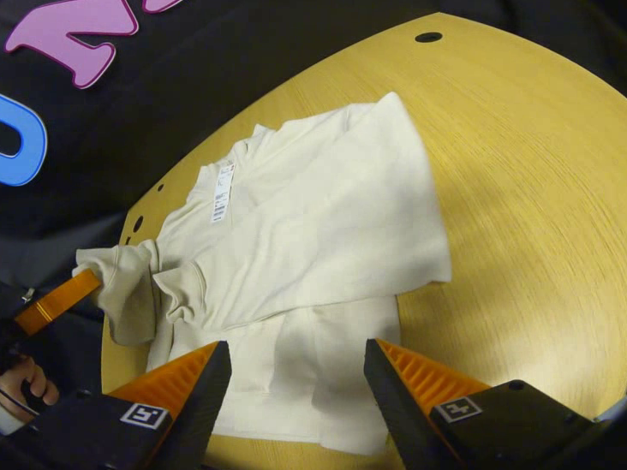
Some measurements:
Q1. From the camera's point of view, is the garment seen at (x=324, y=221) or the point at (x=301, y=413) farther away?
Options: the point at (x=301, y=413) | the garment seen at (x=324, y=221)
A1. the garment seen at (x=324, y=221)

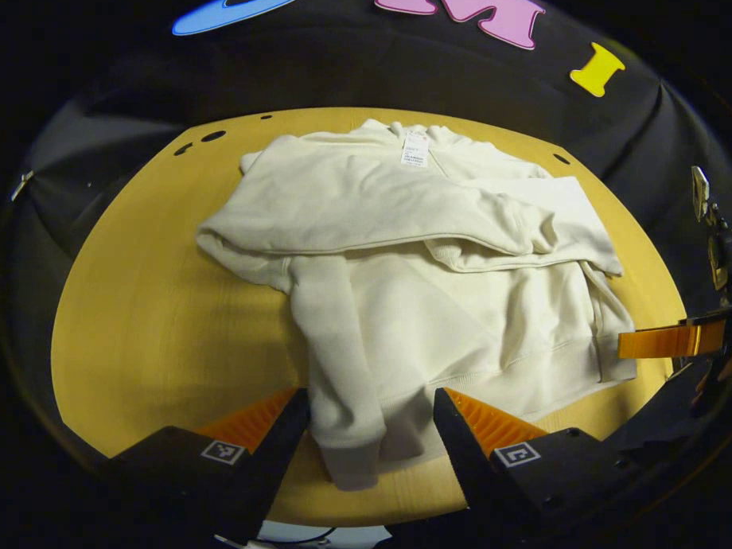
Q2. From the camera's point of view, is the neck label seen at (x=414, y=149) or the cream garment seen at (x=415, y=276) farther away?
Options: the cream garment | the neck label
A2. the neck label

